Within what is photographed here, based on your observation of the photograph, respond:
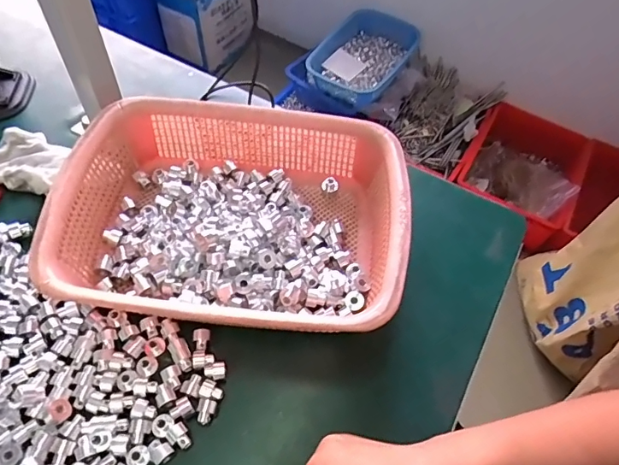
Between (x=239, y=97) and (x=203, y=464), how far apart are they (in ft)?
1.360

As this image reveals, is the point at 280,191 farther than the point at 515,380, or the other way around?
the point at 515,380

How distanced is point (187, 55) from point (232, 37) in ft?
0.530

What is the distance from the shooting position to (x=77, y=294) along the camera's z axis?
1.183 feet

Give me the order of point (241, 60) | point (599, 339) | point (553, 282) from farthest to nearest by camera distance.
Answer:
1. point (241, 60)
2. point (553, 282)
3. point (599, 339)

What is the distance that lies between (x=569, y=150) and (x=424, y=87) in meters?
0.444

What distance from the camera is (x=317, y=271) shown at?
0.437 m

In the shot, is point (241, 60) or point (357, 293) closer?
point (357, 293)

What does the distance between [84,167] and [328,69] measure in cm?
104.5

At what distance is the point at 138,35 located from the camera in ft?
4.960

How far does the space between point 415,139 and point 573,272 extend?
0.534 meters

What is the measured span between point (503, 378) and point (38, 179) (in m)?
1.302

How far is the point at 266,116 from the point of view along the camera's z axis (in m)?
0.458

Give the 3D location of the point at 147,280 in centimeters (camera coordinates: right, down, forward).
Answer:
(-13.8, 4.1, 40.9)

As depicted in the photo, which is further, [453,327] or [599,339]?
[599,339]

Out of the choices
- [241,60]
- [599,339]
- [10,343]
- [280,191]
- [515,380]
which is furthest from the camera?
[241,60]

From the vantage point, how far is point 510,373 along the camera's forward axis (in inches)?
52.83

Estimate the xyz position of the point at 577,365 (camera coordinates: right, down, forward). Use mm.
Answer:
(599, 297, 1041)

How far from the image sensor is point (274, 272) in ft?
1.380

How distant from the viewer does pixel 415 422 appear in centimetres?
39.4

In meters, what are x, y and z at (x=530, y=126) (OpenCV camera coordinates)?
(0.652, -0.314, 1.382)

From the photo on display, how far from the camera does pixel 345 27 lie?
1.384 meters

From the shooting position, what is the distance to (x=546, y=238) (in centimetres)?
124.9
